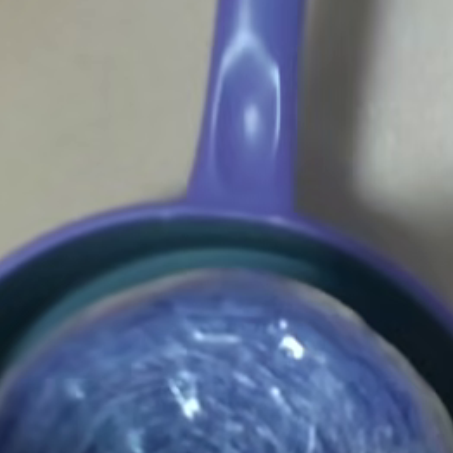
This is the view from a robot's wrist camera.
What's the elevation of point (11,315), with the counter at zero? Its height is 1.8 centimetres.
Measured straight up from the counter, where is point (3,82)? Its height is 0.0 centimetres.
